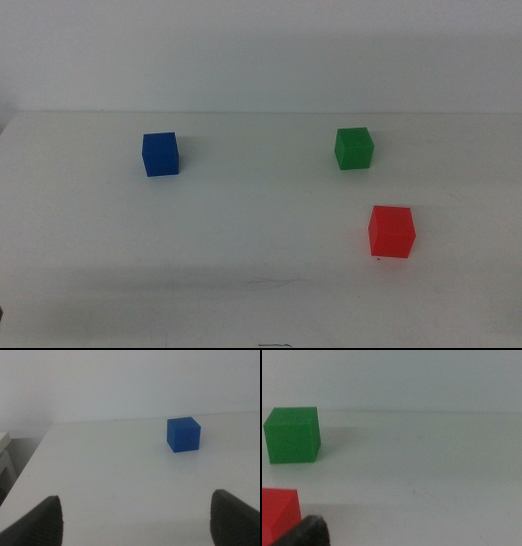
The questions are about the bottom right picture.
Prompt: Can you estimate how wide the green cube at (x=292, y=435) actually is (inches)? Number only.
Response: 2.4

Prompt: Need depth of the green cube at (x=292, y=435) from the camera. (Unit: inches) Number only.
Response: 19.5

